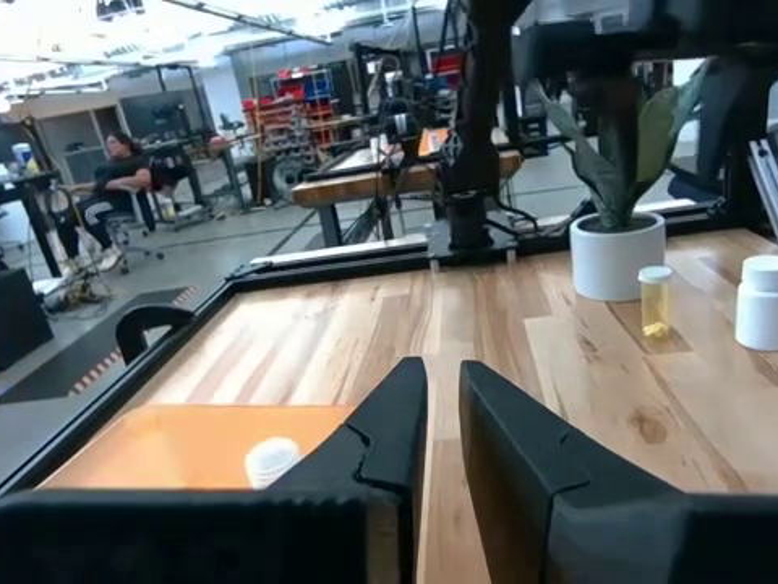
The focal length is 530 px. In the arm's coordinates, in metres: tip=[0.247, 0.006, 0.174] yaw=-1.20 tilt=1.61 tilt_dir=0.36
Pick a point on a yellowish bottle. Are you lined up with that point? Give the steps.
Yellowish bottle: at (657, 274)
Spot straight below the gripper: below the picture
Error right in the picture ≈ 0.198 m
Error up in the picture ≈ 0.338 m
Picture right, in the arm's axes = (cos(yaw), sin(yaw)) = (cos(-1.20), sin(-1.20)) = (0.362, -0.932)
Picture up, in the arm's axes = (-sin(yaw), cos(yaw)) = (0.932, 0.362)
Move = error right * picture right + error up * picture up = 0.198 * (0.362, -0.932) + 0.338 * (0.932, 0.362) = (0.387, -0.062) m
Target = tip + move = (0.247, 0.006) + (0.387, -0.062) = (0.634, -0.056) m
Length of the move = sqrt(0.387^2 + (-0.062)^2) = 0.392 m
Lined up (within 0.02 m)? 0.392 >= 0.02, so no
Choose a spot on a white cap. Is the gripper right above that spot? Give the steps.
White cap: at (274, 455)
Spot straight below the gripper: below the picture
Error right in the picture ≈ -0.108 m
Error up in the picture ≈ 0.173 m
Picture right, in the arm's axes = (cos(yaw), sin(yaw)) = (cos(-1.20), sin(-1.20)) = (0.362, -0.932)
Picture up, in the arm's axes = (-sin(yaw), cos(yaw)) = (0.932, 0.362)
Move = error right * picture right + error up * picture up = -0.108 * (0.362, -0.932) + 0.173 * (0.932, 0.362) = (0.122, 0.163) m
Target = tip + move = (0.247, 0.006) + (0.122, 0.163) = (0.369, 0.169) m
Length of the move = sqrt(0.122^2 + 0.163^2) = 0.204 m
Lined up (within 0.02 m)? 0.204 >= 0.02, so no
